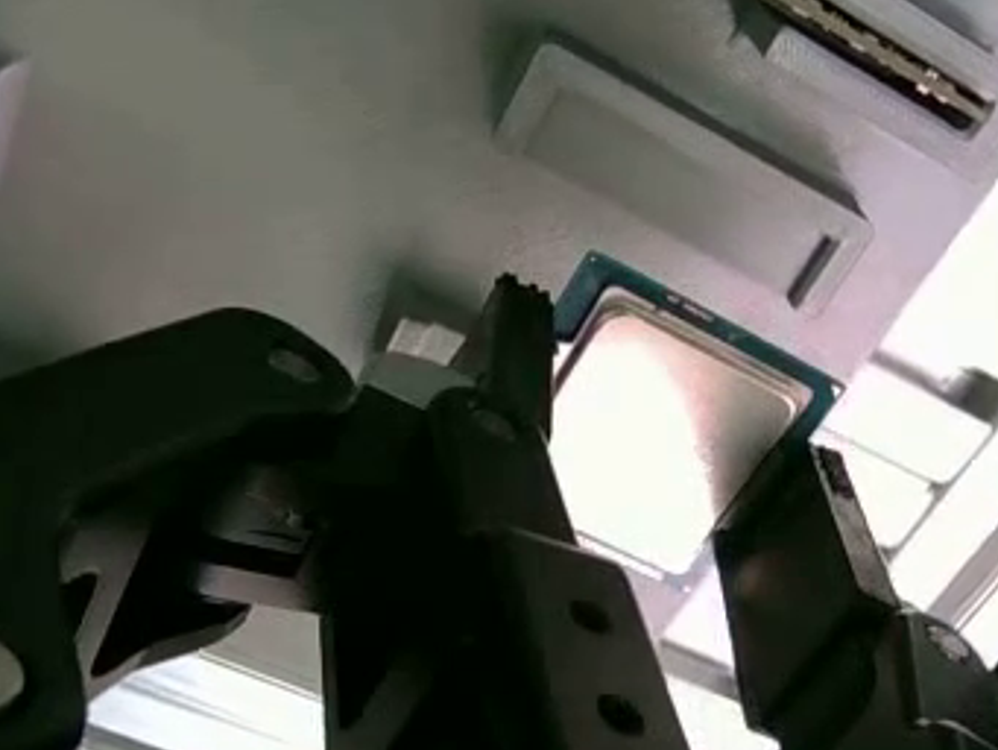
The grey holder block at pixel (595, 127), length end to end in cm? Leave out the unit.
5.8

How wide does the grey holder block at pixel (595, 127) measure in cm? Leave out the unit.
1.7

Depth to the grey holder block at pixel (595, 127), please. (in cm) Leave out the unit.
17.1

